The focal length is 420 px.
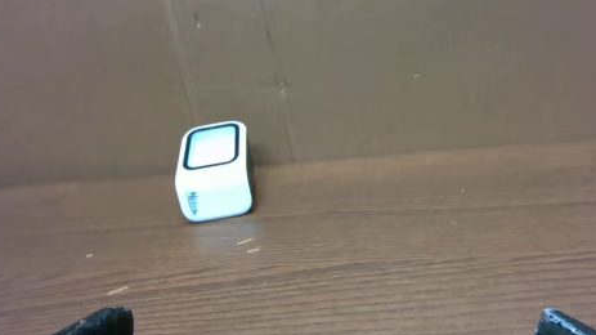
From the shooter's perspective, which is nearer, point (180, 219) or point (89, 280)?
point (89, 280)

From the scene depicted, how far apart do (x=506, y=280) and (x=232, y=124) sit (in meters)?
0.399

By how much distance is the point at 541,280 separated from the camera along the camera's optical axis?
0.334 metres

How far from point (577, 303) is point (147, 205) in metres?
0.535

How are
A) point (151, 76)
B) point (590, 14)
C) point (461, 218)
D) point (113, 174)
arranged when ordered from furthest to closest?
1. point (113, 174)
2. point (151, 76)
3. point (590, 14)
4. point (461, 218)

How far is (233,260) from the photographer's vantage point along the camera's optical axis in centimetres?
44.8

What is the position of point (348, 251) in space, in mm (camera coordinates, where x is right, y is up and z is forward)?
(52, -86, 423)

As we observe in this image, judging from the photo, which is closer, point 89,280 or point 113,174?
point 89,280

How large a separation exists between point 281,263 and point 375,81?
0.297 meters

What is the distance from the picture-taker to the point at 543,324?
8.6 centimetres

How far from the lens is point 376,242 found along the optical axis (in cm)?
42.7

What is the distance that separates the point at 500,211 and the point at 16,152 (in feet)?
2.637

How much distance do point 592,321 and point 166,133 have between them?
61.5 cm

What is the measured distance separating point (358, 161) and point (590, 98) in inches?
12.74

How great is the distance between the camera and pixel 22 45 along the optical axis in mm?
687

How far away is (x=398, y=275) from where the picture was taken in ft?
1.236

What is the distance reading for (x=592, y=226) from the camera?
1.251 feet

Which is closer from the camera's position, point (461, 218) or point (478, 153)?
point (461, 218)

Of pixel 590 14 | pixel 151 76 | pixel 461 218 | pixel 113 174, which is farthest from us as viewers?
pixel 113 174

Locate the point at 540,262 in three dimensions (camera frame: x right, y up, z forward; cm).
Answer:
(21.6, -8.4, 35.3)

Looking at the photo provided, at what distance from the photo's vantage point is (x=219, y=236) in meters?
0.501

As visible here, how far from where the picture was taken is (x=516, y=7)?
0.505 metres

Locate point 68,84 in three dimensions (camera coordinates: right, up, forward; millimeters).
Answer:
(-365, 132, 697)
